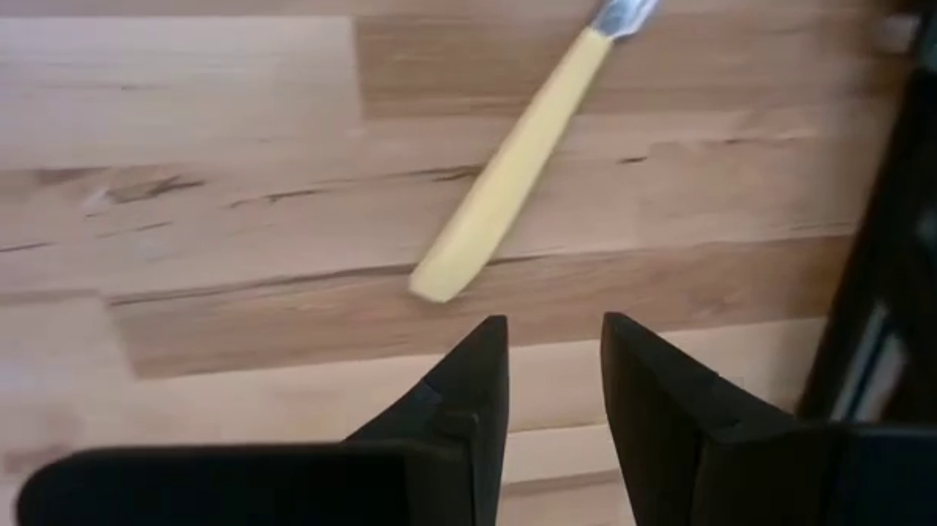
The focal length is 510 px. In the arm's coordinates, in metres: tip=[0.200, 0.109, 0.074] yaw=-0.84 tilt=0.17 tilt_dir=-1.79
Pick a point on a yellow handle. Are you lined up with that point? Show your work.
Yellow handle: pixel (511, 175)
Going straight down, the gripper lands at: (510, 192)
Offset right in the image ≈ 0.000 m
Offset up in the image ≈ 0.006 m
Image right, in the arm's axes = (cos(yaw), sin(yaw)) = (cos(-0.84), sin(-0.84)) = (0.667, -0.745)
Image up, in the arm's axes = (-sin(yaw), cos(yaw)) = (0.745, 0.667)
Move = offset right × image right + offset up × image up = 0.000 × (0.667, -0.745) + 0.006 × (0.745, 0.667) = (0.004, 0.004) m
Goal = tip + move = (0.200, 0.109) + (0.004, 0.004) = (0.204, 0.113) m
Length of the move = √(0.004² + 0.004²) = 0.006 m
Lined up (within 0.02 m)? 0.006 < 0.02, so yes
